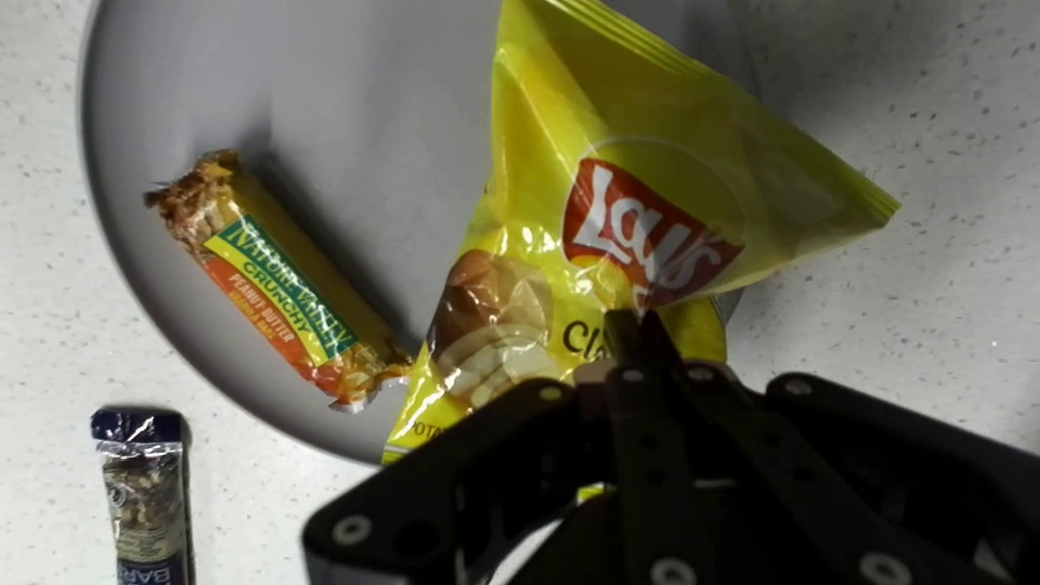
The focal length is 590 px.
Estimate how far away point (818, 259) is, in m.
0.253
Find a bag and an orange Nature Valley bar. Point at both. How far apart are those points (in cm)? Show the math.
Bag: pixel (528, 187), depth ≈ 16.1 cm
Orange Nature Valley bar: pixel (275, 283), depth ≈ 23.6 cm
Gap across the image ≈ 10.3 cm
Depth gap = 23.6 − 16.1 = 7.5 cm
Distance = √(gap across the image² + depth gap²) = √(10.3² + 7.5²) = 12.7 cm
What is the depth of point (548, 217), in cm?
16.1
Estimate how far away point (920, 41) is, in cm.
21.4
